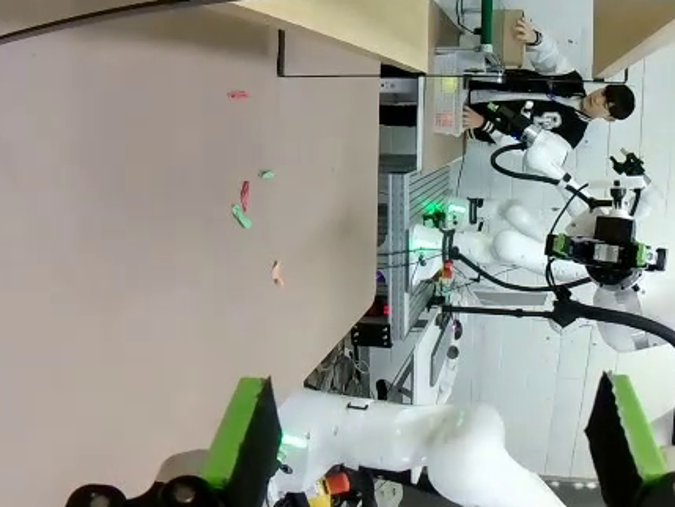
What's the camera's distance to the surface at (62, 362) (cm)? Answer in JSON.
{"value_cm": 33.7}
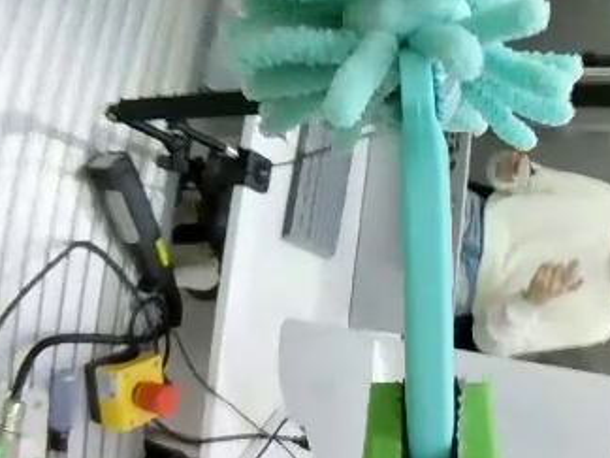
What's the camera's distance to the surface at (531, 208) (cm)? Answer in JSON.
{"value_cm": 165.8}
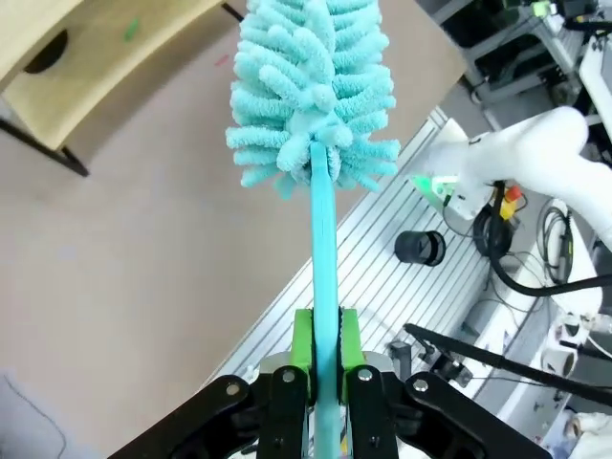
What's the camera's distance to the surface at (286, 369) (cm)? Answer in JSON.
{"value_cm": 10.3}
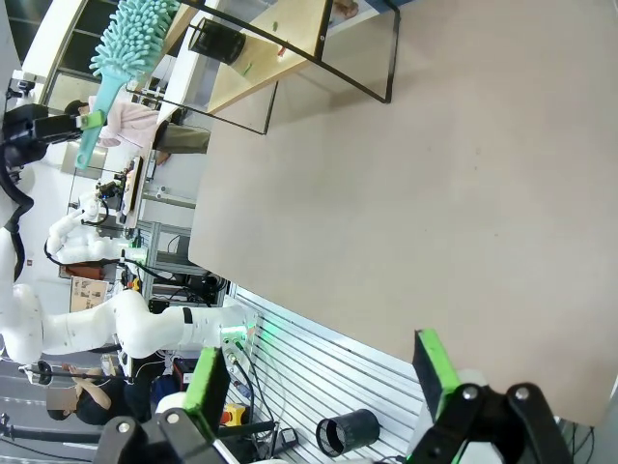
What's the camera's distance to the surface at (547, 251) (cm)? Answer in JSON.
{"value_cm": 31.2}
